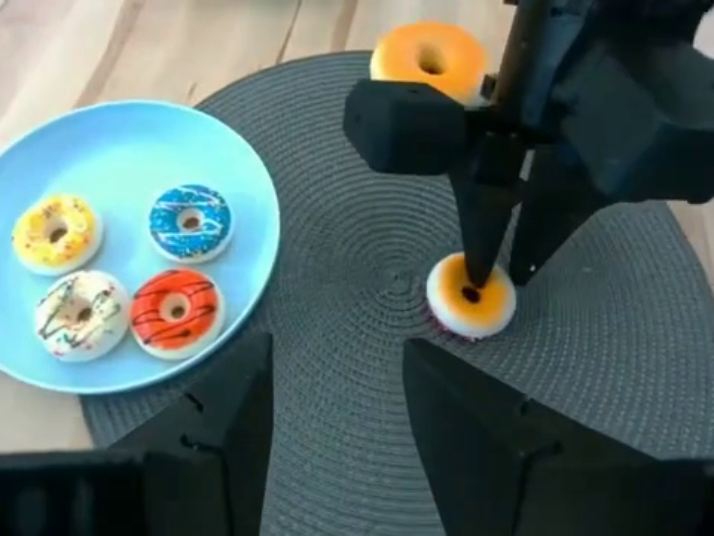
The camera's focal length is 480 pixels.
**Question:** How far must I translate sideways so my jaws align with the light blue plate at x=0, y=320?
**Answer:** left: 171mm

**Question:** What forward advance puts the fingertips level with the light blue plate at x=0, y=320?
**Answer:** 134mm

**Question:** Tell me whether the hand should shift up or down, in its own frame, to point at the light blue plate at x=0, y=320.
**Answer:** down

